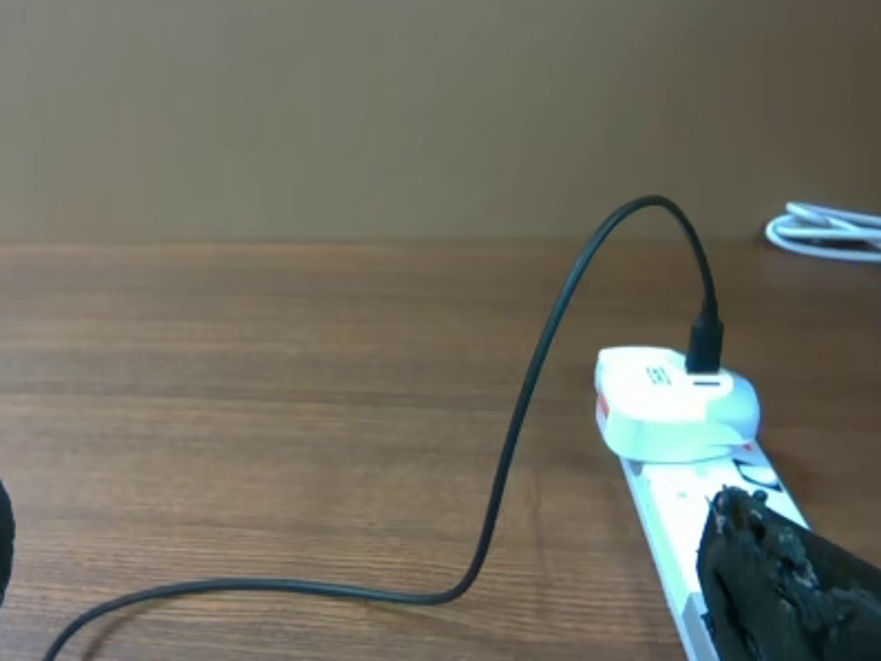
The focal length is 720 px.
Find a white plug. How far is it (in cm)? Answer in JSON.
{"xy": [676, 416], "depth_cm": 31.9}
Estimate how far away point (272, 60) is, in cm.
57.3
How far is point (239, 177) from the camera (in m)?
0.621
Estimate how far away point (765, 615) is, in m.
0.081
